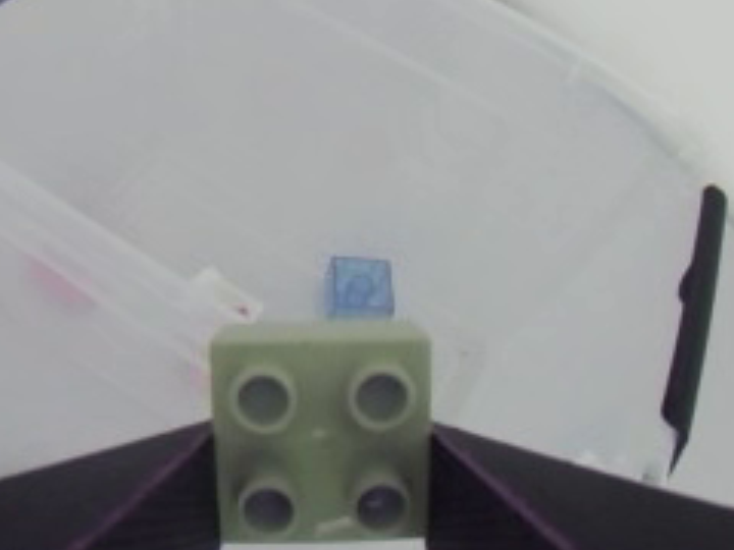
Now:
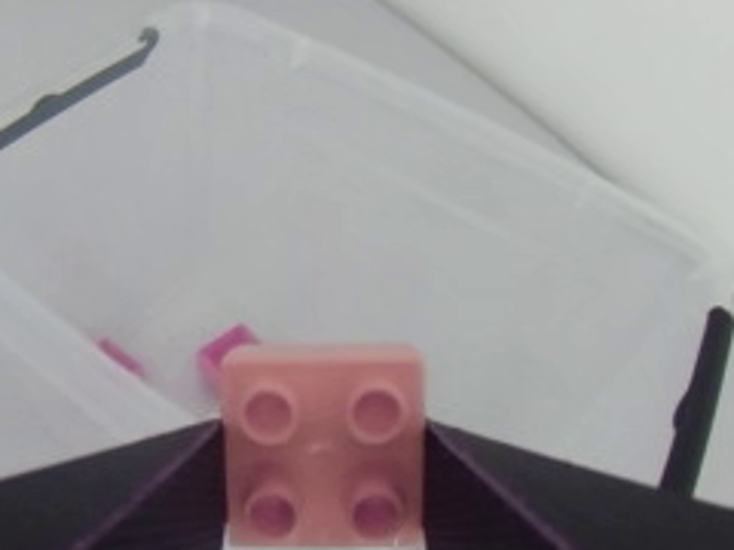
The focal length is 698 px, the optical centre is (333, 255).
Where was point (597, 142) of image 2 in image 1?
[557, 19]
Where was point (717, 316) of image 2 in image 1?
[711, 193]
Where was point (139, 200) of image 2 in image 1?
[106, 75]
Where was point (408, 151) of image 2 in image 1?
[394, 20]
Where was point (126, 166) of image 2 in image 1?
[94, 40]
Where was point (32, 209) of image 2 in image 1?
out of view
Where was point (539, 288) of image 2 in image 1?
[525, 160]
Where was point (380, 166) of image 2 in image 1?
[364, 35]
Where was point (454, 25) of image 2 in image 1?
out of view
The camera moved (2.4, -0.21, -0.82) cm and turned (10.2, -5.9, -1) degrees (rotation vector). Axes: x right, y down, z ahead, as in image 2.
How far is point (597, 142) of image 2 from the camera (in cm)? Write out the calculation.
In image 1: (557, 19)
Lens distortion: too large to triangulate
Depth by eye ≈ 57.4 cm
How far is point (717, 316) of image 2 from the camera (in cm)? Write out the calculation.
In image 1: (711, 193)
Lens distortion: too large to triangulate
Depth by eye ≈ 21.7 cm
